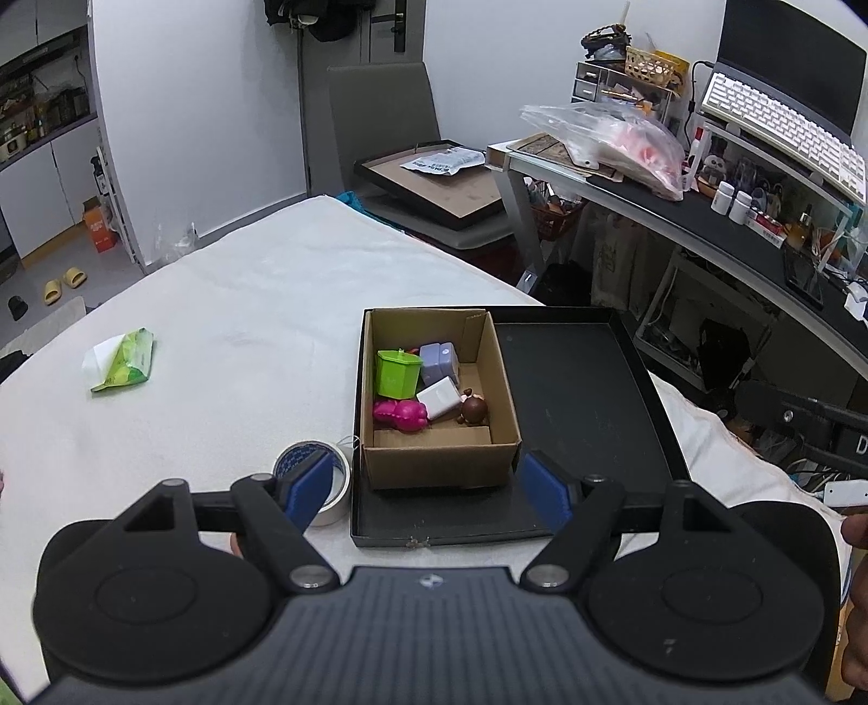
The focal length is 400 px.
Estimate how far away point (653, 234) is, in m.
0.744
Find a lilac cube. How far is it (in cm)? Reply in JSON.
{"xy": [433, 363], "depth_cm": 47.6}
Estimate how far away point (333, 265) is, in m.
0.690
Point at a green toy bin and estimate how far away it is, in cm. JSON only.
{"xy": [397, 372], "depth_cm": 44.8}
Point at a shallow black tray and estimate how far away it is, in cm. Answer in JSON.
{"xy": [575, 391], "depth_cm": 51.5}
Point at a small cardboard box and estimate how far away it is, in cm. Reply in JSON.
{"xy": [440, 402], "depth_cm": 45.7}
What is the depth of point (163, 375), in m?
0.498
